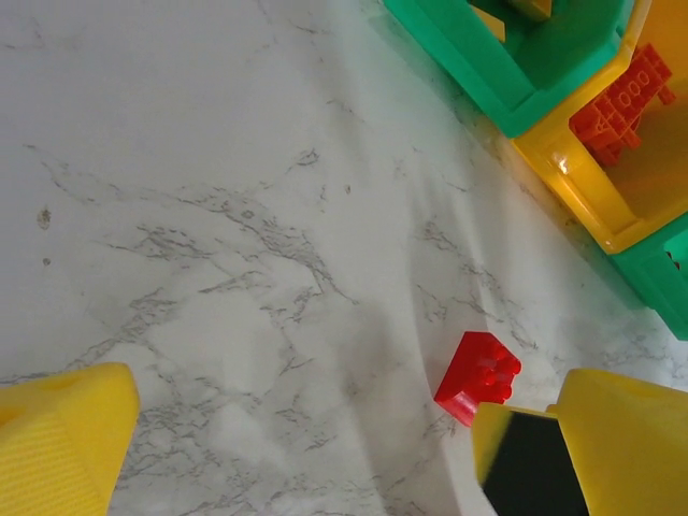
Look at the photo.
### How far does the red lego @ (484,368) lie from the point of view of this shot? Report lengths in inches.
9in.

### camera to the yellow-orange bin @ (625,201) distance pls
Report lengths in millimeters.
305mm.

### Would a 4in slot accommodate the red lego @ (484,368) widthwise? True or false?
True.

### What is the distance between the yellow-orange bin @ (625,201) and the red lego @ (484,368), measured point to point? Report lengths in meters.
0.18m.

